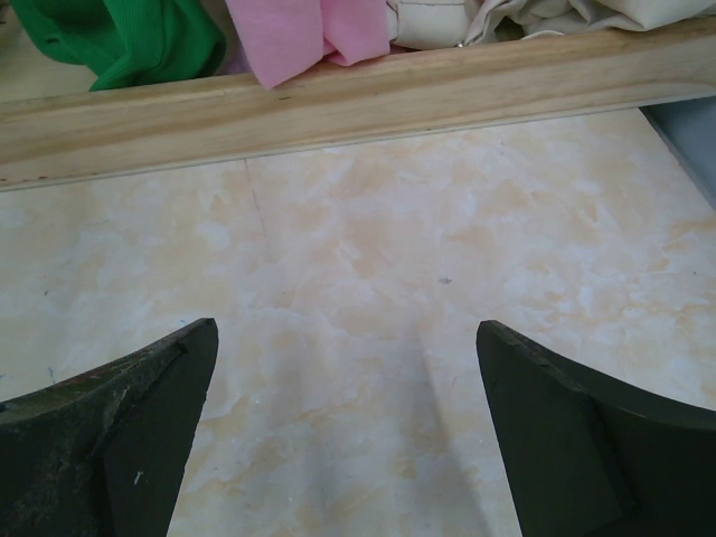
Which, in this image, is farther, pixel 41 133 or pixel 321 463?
pixel 41 133

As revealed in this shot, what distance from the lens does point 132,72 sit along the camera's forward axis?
236 millimetres

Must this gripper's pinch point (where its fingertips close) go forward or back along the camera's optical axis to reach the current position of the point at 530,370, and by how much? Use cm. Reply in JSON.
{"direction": "back", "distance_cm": 4.8}

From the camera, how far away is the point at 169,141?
0.868 ft

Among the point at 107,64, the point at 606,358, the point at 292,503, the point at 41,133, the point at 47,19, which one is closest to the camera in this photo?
the point at 292,503

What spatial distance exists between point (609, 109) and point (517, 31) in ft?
0.275

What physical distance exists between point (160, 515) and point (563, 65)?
30.1 centimetres

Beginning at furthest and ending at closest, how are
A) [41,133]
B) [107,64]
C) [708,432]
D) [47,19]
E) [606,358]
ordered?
1. [47,19]
2. [107,64]
3. [41,133]
4. [606,358]
5. [708,432]

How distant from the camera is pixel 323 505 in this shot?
0.600ft

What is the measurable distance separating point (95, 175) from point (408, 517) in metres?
0.269

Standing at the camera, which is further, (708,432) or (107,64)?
(107,64)

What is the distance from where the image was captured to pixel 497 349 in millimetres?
127

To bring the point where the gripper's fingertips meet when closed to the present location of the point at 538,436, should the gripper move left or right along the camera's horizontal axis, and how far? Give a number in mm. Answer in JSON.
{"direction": "right", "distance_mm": 44}

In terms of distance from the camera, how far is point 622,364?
21.1 cm

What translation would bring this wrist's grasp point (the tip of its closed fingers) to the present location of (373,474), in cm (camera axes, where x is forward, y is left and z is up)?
(4.0, -1.0, -6.7)

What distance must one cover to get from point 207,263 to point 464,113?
187mm

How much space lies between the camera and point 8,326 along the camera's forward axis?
22.8 centimetres

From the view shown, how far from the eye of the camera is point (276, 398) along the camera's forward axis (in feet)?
0.677

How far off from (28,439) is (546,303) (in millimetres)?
221

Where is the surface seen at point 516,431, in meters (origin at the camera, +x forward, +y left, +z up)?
(0.112, -0.041, -0.041)

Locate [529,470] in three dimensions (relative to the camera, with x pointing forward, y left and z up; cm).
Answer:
(10.3, -4.1, -4.7)

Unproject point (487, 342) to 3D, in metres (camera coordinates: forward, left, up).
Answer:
(0.138, -0.041, -0.022)

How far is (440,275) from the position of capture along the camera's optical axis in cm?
23.9

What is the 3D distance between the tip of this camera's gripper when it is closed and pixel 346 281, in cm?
9.0

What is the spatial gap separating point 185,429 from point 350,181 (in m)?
0.186

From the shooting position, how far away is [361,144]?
291 mm

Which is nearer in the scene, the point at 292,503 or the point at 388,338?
the point at 292,503
